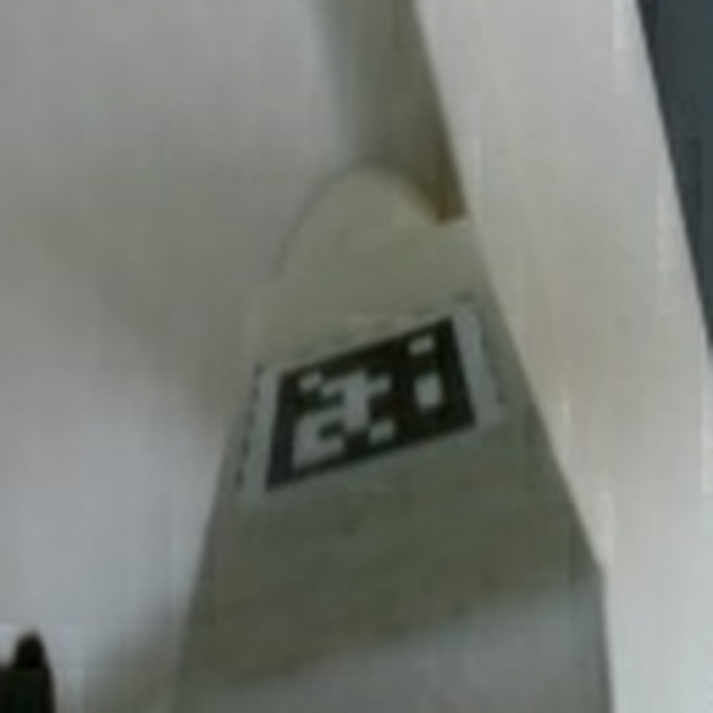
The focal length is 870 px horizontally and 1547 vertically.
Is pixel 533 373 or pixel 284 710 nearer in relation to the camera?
pixel 284 710

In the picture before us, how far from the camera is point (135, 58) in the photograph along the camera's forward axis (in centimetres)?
14.2

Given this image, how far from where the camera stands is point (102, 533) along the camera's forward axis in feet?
0.509

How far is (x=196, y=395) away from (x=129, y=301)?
0.047ft

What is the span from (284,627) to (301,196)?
0.273 feet

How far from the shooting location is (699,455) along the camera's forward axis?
12.8cm

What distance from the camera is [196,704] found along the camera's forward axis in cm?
6.4

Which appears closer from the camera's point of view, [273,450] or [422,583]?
[422,583]

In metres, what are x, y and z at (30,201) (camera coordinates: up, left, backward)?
(0.015, 0.054, -0.145)

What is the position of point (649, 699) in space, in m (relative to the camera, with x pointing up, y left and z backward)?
(-0.029, -0.044, -0.134)

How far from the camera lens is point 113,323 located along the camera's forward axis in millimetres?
149

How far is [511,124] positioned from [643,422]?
1.25 inches

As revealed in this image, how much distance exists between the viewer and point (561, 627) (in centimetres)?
6.4

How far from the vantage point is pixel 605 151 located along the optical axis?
120 mm

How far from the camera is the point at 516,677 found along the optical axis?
0.064 m

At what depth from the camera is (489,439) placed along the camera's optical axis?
0.081 metres

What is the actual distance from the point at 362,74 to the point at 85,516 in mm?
65

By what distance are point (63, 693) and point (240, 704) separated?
108 mm

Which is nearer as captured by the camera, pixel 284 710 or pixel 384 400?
pixel 284 710

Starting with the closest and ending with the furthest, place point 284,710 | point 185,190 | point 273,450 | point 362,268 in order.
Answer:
point 284,710 → point 273,450 → point 362,268 → point 185,190

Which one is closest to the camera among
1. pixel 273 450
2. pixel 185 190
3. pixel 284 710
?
pixel 284 710

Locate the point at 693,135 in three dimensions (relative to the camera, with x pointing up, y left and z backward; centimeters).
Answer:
(2.1, -5.8, -14.8)
